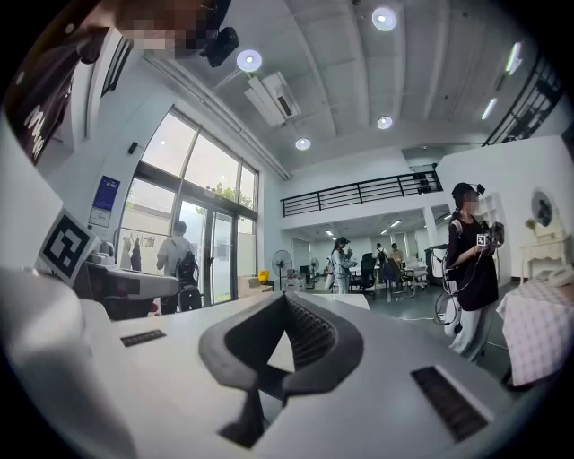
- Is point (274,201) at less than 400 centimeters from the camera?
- No
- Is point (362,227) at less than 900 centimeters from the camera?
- Yes
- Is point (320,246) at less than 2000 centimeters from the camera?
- Yes
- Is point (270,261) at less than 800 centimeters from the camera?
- Yes
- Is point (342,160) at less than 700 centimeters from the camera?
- Yes
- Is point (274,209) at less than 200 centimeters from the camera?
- No
